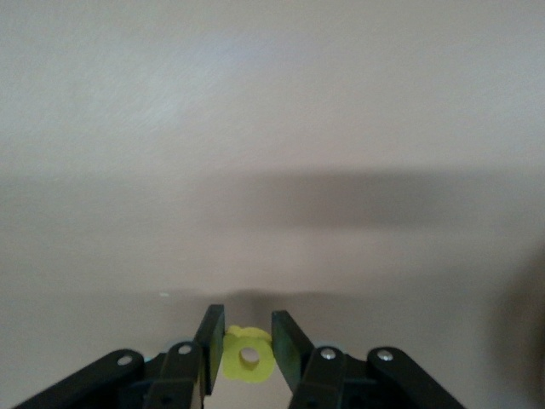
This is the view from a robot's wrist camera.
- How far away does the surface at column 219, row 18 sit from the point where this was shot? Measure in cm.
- 16.0 centimetres
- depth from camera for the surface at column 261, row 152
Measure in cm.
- 17.2 centimetres
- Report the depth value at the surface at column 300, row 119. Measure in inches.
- 6.6 inches
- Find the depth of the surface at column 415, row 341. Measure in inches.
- 7.4 inches
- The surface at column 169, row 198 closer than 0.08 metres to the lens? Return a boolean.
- false
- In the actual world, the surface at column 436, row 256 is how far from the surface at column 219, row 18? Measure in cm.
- 16.6 centimetres
